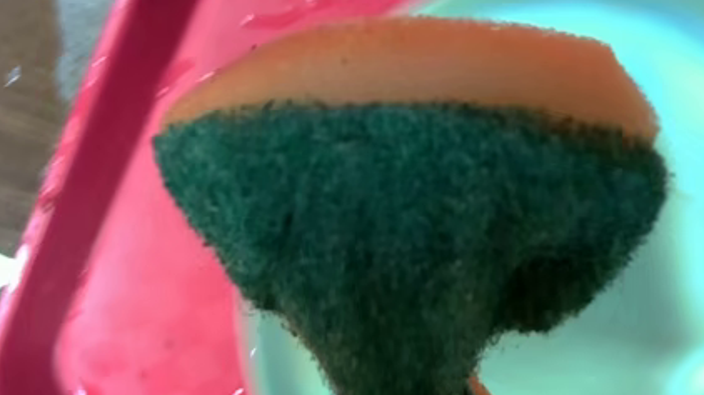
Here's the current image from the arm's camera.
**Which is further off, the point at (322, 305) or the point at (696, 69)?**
The point at (696, 69)

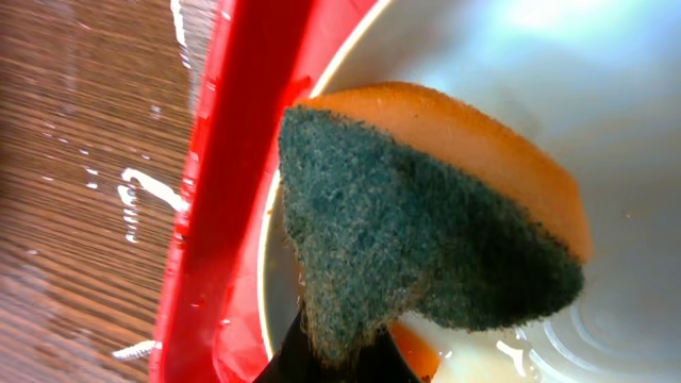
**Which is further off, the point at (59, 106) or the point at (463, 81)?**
The point at (59, 106)

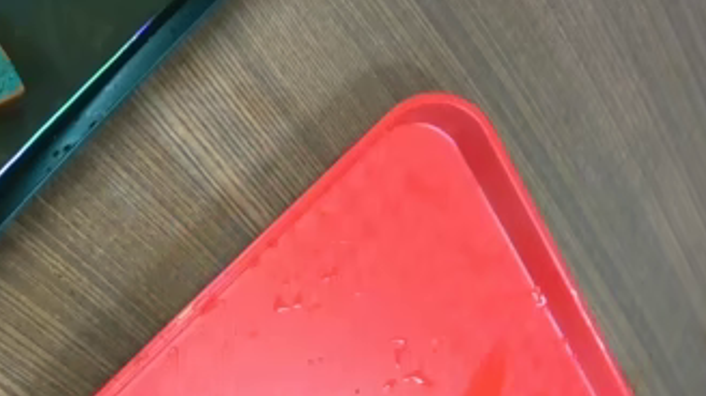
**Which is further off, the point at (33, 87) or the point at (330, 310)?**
The point at (330, 310)

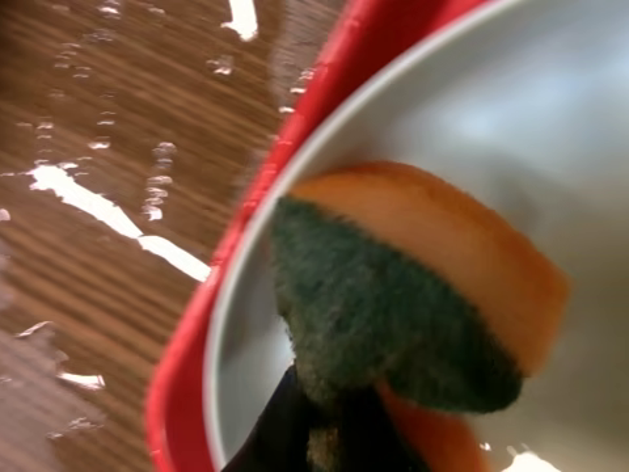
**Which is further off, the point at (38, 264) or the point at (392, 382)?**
The point at (38, 264)

